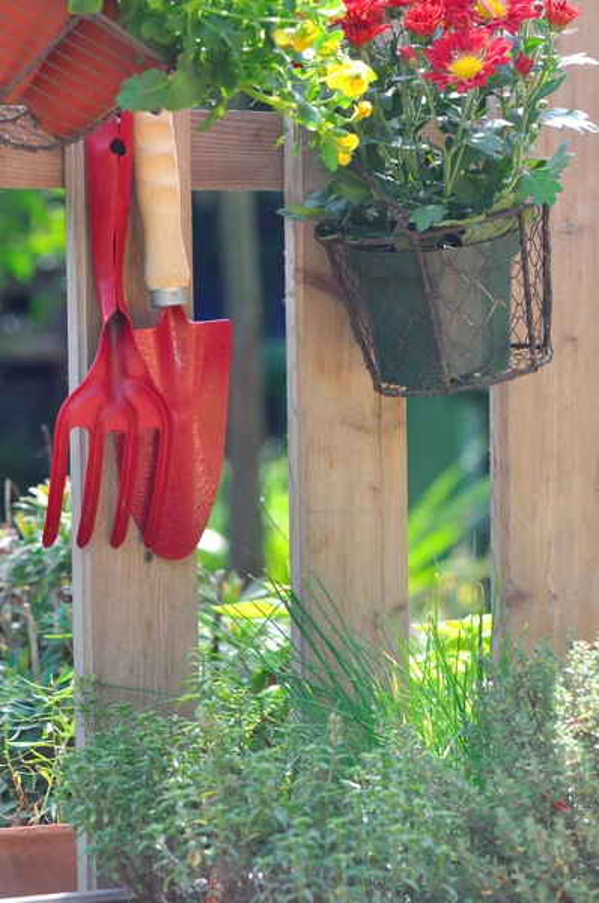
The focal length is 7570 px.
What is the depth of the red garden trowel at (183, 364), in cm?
528.1
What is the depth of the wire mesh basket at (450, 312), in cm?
525.6
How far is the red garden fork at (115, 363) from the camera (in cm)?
525.3
